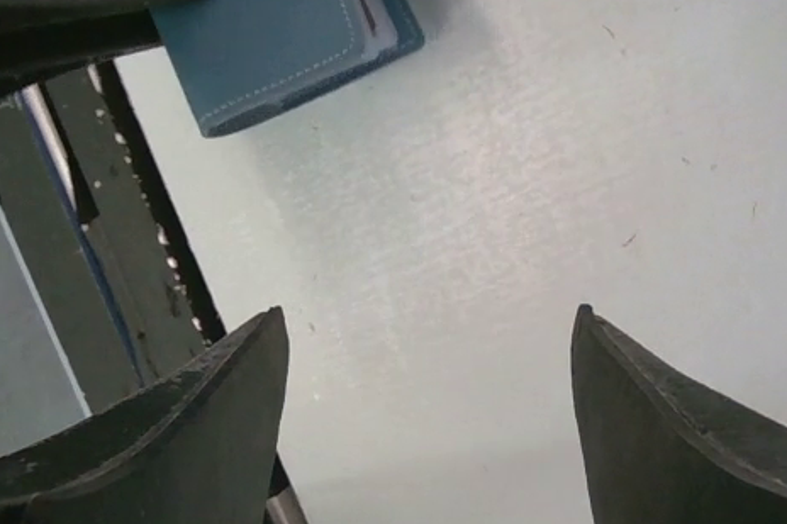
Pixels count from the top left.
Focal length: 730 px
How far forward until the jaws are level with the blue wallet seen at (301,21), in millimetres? About 129 mm
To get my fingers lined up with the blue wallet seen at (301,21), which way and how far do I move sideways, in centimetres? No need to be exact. Left by 4 cm
